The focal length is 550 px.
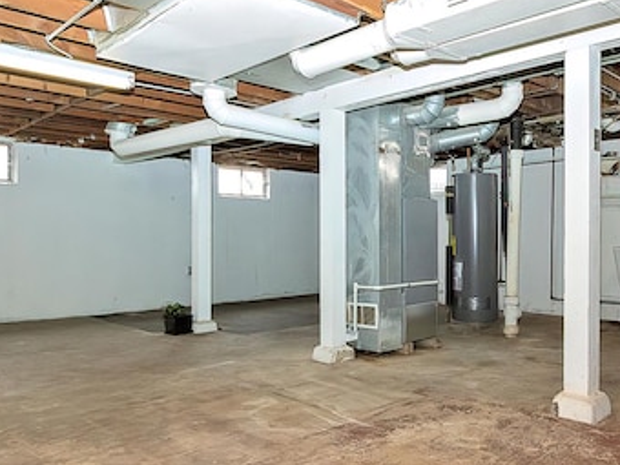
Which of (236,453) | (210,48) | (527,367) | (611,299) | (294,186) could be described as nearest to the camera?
(236,453)

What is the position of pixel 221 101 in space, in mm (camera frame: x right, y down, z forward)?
(-640, -999, 4554)

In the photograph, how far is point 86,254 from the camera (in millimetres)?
8376

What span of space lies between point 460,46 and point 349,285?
8.33ft

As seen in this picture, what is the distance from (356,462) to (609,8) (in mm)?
2325

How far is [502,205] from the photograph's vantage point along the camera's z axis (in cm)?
709

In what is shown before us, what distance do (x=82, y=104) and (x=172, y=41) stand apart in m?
2.80

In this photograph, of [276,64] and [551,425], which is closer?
[551,425]

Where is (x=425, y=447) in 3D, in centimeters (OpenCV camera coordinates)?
(57, 106, 257)

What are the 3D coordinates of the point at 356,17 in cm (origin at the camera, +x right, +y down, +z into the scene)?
(26, -111, 295)

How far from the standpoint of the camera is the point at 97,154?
8.52 meters

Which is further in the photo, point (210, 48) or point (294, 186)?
point (294, 186)

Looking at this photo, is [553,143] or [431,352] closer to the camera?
[431,352]

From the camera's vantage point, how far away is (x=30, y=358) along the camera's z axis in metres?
5.36

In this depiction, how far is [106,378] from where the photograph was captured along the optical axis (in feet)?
14.6

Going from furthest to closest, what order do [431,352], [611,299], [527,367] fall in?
[611,299]
[431,352]
[527,367]

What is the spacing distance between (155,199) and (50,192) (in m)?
1.37

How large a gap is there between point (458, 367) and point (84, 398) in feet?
8.70

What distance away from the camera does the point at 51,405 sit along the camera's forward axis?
148 inches

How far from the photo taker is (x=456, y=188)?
6.64 meters

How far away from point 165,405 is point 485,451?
2069mm

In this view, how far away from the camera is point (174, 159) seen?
9164 millimetres

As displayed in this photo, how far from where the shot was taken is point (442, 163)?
27.0 feet
